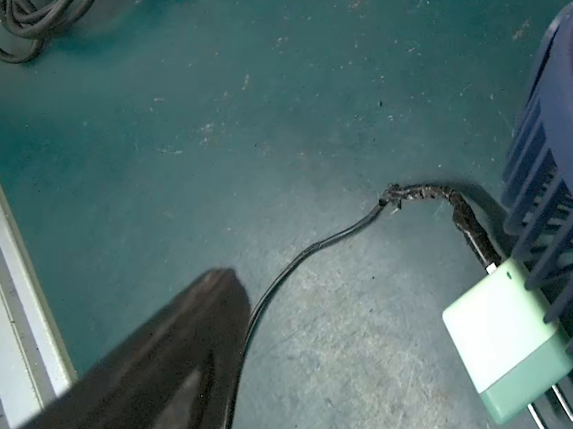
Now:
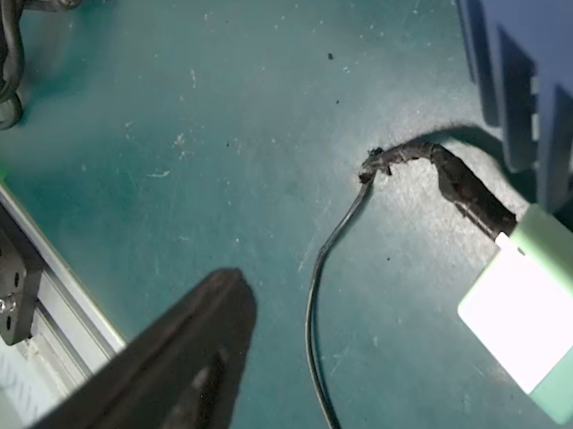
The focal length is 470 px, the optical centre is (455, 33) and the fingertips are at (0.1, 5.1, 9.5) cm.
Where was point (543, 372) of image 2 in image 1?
[497, 376]
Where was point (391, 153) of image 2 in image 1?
[412, 189]
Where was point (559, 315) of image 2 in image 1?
[523, 329]
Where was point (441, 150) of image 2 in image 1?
[458, 195]
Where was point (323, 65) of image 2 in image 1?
[372, 108]
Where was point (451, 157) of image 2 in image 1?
[464, 202]
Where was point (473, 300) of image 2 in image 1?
[457, 307]
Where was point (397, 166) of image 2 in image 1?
[411, 201]
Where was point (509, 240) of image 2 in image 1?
[498, 268]
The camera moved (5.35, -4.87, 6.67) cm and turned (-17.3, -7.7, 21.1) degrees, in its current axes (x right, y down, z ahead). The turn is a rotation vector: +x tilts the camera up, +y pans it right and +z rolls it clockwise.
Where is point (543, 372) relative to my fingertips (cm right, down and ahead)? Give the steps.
In image 1: (497, 376)
Lens distortion: small
With the camera's turn undone = (497, 376) rotated by (17.3, 7.7, -21.1) degrees = (635, 161)
Parallax in y = 161 − 372 = -211 px
Pixels from centre = 161 − 33 = 128 px
Depth = (focal length × move down − pixels from centre × move ahead) / parallax = (470 × (-4.87) − 128 × 6.67) / (-211) = (-2288.9 − 853.76) / (-211) = -3142.66 / (-211) = 14.9 cm
Right of the camera ≈ 2.8 cm
Down from the camera ≈ 10.1 cm
From the fingertips = (right, down, depth) − fingertips = (2.8, 10.1, 14.9) − (0.1, 5.1, 9.5) = (2.7, 5.0, 5.4) cm
Is that point where the fingertips would close? no
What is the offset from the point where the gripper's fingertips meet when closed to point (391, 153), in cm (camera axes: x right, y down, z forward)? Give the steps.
In image 1: (412, 189)
Lens distortion: small
With the camera's turn undone = (412, 189) rotated by (17.3, 7.7, -21.1) degrees = (506, 38)
Parallax in x = 506 − 391 = 115 px
Pixels from centre = 506 − 455 = 51 px
Depth = (focal length × move right − pixels from centre × move ahead) / parallax = (470 × 5.35 − 51 × 6.67) / 115 = (2514.5 − 340.17) / 115 = 2174.33 / 115 = 18.9 cm
Right of the camera ≈ -2.6 cm
Down from the camera ≈ 4.5 cm
From the fingertips = (right, down, depth) − fingertips = (-2.6, 4.5, 18.9) − (0.1, 5.1, 9.5) = (-2.7, -0.6, 9.4) cm
Is that point where the fingertips would close? no
